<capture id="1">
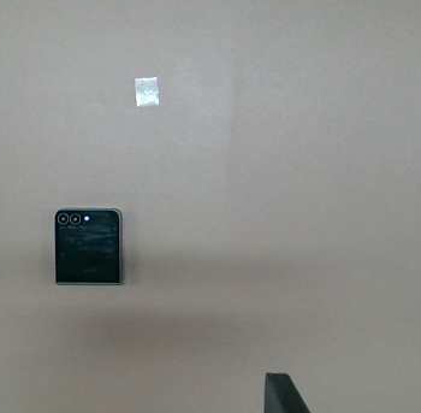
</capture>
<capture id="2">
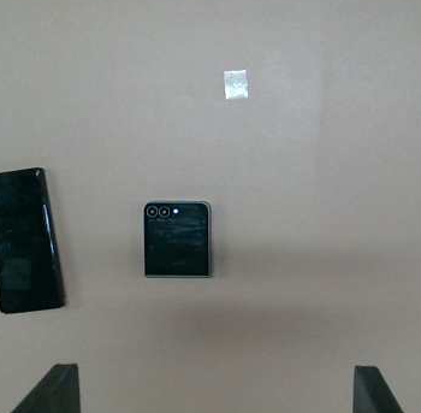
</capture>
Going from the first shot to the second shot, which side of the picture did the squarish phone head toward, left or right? Right
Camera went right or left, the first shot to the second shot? Left
